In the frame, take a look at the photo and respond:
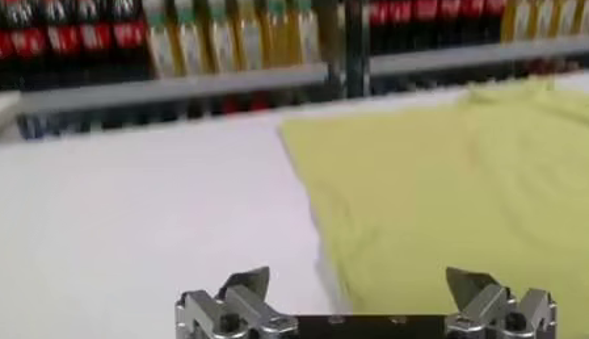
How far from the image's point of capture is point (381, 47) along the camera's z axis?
45.79 inches

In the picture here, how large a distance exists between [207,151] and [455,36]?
0.929 metres

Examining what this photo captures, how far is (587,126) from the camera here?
52.3 centimetres

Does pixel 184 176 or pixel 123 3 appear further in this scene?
pixel 123 3

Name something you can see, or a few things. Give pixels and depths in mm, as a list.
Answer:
- cloth (529, 185): 411 mm

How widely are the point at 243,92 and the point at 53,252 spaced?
0.940m

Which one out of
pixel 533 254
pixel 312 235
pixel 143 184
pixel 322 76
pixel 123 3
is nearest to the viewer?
pixel 533 254

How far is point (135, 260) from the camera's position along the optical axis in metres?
0.363

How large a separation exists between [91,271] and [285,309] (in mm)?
165

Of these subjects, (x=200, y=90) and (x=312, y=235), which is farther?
(x=200, y=90)

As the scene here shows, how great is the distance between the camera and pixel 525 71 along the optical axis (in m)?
1.395

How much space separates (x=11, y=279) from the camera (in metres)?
0.356

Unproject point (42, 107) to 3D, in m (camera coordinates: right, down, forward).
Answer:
(-0.585, -0.145, 1.058)

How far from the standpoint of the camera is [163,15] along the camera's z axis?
41.49 inches

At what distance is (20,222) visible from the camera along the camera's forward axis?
0.429m

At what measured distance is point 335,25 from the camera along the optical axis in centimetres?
102.7

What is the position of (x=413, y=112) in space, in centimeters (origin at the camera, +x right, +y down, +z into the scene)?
(16.9, -8.0, 59.7)

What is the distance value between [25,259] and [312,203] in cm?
24.7
